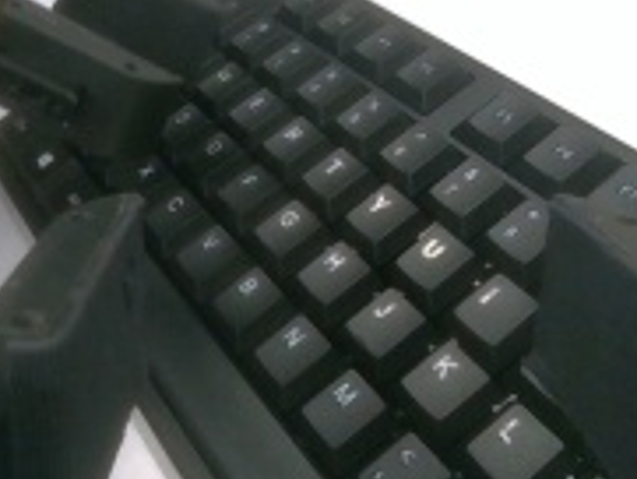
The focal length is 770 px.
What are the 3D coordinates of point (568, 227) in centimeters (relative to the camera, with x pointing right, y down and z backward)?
(2.9, -0.2, -9.2)

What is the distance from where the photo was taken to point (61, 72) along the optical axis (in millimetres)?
158

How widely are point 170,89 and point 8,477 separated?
0.353ft

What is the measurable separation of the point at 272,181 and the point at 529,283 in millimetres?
71

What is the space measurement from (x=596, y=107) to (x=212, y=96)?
4.42 inches

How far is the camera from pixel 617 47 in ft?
0.77

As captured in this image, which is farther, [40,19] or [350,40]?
[350,40]

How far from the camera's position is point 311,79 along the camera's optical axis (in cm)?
22.2

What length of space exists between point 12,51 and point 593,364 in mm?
128

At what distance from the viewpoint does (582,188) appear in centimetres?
18.2

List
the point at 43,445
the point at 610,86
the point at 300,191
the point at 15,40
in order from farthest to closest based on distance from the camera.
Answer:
the point at 610,86 > the point at 300,191 > the point at 15,40 > the point at 43,445

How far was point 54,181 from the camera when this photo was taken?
0.746ft

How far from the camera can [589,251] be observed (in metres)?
0.09

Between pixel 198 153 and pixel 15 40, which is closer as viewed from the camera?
pixel 15 40

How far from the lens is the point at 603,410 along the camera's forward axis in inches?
3.46

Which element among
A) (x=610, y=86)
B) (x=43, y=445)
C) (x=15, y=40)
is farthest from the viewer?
(x=610, y=86)

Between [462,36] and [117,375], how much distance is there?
0.651 ft

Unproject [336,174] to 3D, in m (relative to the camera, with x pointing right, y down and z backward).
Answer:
(0.004, -0.017, -0.198)

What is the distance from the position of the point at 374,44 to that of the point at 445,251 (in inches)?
3.09

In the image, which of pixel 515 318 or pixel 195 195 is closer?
pixel 515 318

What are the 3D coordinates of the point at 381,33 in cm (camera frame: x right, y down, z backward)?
(1.9, -6.2, -22.7)

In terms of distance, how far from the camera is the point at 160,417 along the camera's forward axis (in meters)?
0.18

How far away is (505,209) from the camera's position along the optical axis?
0.605 ft
